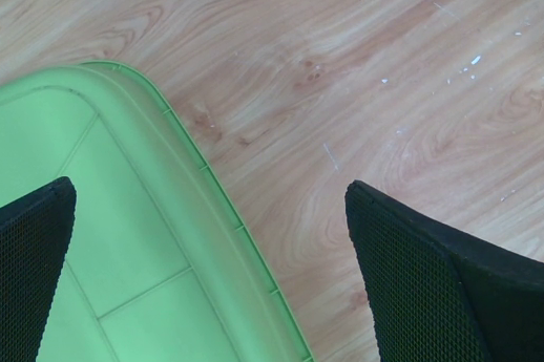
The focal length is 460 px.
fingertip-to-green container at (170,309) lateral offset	left: 2.2 centimetres
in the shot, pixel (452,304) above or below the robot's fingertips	below
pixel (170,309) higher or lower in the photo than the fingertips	lower
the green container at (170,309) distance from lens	25.7 centimetres
